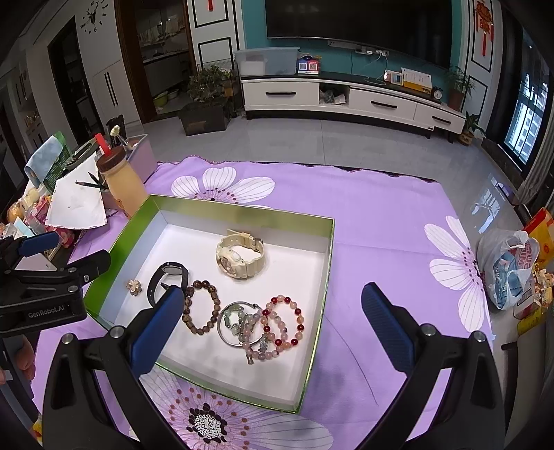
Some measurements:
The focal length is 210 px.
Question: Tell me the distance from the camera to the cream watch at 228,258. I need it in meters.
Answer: ~0.251 m

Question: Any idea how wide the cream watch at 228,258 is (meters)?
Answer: ~0.062 m

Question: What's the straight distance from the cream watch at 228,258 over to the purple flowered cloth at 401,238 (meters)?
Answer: ~0.267 m

